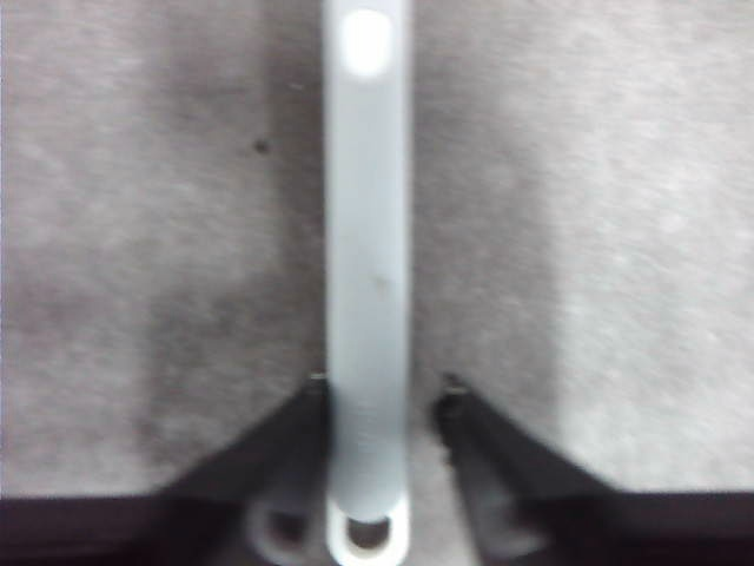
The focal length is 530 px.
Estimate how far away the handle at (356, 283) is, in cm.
12.1
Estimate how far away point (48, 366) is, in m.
0.126
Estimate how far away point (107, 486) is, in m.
0.125
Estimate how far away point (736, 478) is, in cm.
15.0
